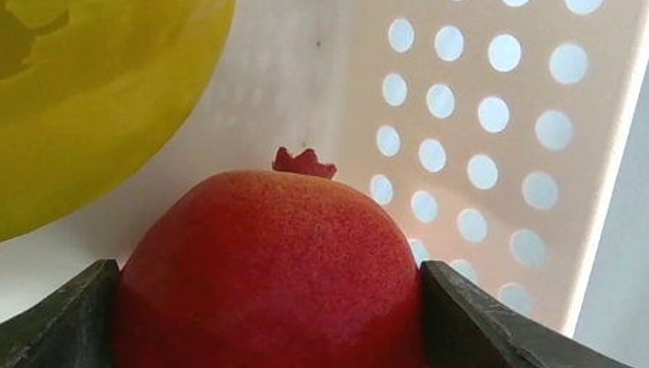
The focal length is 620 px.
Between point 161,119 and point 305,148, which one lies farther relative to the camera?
point 305,148

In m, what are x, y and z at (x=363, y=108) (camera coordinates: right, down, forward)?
(0.011, -0.022, 0.185)

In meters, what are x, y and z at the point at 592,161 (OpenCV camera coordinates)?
(0.059, -0.005, 0.141)

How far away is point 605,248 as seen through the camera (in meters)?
0.381

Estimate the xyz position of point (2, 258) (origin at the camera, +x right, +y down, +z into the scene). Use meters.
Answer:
(-0.073, 0.017, 0.134)

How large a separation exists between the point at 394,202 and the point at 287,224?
0.221ft

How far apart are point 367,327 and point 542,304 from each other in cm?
6.0

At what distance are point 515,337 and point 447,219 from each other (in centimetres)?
7.6

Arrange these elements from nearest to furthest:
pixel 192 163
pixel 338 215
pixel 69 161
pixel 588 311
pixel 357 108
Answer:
pixel 69 161 → pixel 338 215 → pixel 192 163 → pixel 357 108 → pixel 588 311

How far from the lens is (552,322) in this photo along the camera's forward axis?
6.18 inches

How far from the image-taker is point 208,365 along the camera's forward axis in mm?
112

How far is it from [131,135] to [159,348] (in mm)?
42

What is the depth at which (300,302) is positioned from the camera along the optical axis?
0.116 metres

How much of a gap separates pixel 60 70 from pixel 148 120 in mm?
22

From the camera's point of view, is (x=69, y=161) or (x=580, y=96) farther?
(x=580, y=96)

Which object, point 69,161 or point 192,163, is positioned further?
point 192,163

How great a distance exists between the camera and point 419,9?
0.537 feet

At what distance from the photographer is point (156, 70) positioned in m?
0.100

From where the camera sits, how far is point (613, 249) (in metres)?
0.390

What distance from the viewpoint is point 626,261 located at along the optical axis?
16.28 inches

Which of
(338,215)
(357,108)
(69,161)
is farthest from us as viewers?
(357,108)

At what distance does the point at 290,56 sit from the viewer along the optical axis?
17.3 cm

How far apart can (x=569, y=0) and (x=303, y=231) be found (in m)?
0.076
